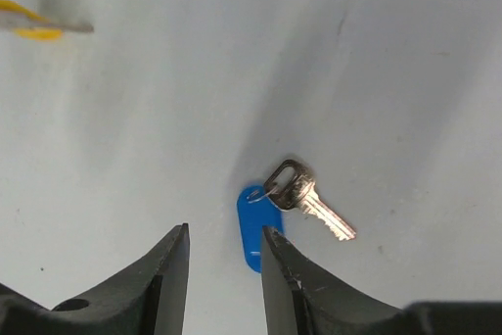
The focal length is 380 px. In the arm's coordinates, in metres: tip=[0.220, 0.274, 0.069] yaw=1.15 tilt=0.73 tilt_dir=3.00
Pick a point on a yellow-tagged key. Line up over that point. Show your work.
Yellow-tagged key: pixel (2, 13)
Spot straight below the gripper: (251, 204)
Offset right in the picture ≈ -0.137 m
Offset up in the picture ≈ 0.102 m
Picture right, in the arm's axes = (cos(yaw), sin(yaw)) = (cos(1.15), sin(1.15)) = (0.408, 0.913)
Picture up, in the arm's axes = (-sin(yaw), cos(yaw)) = (-0.913, 0.408)
Move = offset right × picture right + offset up × picture up = -0.137 × (0.408, 0.913) + 0.102 × (-0.913, 0.408) = (-0.149, -0.083) m
Goal = tip + move = (0.220, 0.274) + (-0.149, -0.083) = (0.071, 0.191) m
Distance to move = √((-0.149)² + (-0.083)²) = 0.171 m
Lined up to begin with (within 0.02 m)? 0.171 ≥ 0.02, so no
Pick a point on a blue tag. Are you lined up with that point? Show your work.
Blue tag: pixel (256, 211)
Spot straight below the gripper: (251, 204)
Offset right in the picture ≈ 0.003 m
Offset up in the picture ≈ -0.003 m
Picture right, in the arm's axes = (cos(yaw), sin(yaw)) = (cos(1.15), sin(1.15)) = (0.408, 0.913)
Picture up, in the arm's axes = (-sin(yaw), cos(yaw)) = (-0.913, 0.408)
Move = offset right × picture right + offset up × picture up = 0.003 × (0.408, 0.913) + (-0.003) × (-0.913, 0.408) = (0.004, 0.002) m
Goal = tip + move = (0.220, 0.274) + (0.004, 0.002) = (0.224, 0.276) m
Distance to move = √(0.004² + 0.002²) = 0.004 m
Lined up (within 0.02 m)? 0.004 < 0.02, so yes
